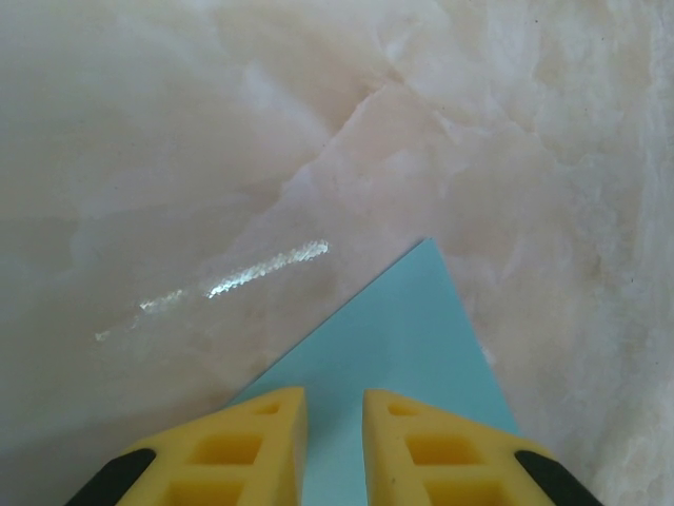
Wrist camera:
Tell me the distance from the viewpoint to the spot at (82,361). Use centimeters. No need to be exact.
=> Depth: 7 centimeters.
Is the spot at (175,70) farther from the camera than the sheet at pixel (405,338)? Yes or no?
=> no
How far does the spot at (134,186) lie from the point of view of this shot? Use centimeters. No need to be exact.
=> Estimated at 8 centimeters.
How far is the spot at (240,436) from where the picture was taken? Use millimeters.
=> Close to 70 millimeters.
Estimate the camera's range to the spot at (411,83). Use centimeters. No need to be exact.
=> It's about 12 centimeters away.
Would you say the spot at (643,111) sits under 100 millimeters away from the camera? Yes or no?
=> no
